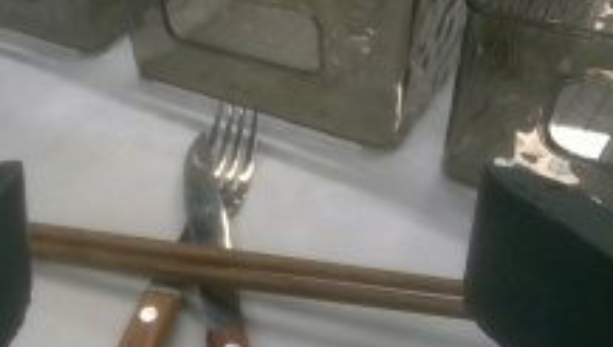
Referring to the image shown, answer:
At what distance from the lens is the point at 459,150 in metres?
0.25

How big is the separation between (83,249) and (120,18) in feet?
0.60

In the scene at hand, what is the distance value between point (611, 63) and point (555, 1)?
13.4cm

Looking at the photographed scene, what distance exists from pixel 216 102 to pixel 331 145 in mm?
67

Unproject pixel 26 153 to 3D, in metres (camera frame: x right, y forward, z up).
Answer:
(-0.136, 0.281, 0.009)

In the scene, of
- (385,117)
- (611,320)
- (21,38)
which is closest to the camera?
(611,320)

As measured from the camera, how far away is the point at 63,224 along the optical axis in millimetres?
246

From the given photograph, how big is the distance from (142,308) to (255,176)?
0.289ft

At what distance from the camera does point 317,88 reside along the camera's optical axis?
0.887 feet

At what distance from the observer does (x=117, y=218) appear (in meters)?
0.25

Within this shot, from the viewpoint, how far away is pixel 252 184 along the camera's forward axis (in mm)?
265

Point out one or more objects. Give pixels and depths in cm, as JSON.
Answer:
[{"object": "fork", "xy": [224, 148], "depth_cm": 28.3}]

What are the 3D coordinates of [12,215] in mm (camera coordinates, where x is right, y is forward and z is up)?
(-44, 86, -6)

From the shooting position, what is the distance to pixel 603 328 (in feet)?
0.24

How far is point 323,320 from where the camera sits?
0.21 metres

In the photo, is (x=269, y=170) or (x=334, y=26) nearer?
(x=334, y=26)

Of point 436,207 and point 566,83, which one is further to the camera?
point 436,207

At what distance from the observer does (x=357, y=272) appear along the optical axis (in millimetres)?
207
